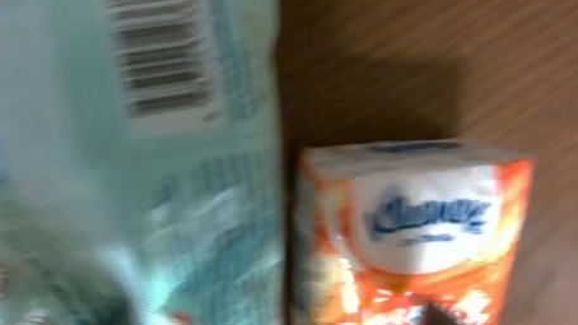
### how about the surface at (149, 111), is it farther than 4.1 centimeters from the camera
Yes

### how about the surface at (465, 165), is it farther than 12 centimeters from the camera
No

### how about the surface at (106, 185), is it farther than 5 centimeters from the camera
Yes

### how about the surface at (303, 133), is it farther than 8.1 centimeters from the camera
Yes

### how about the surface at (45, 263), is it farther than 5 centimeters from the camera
Yes

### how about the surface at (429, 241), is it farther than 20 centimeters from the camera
No

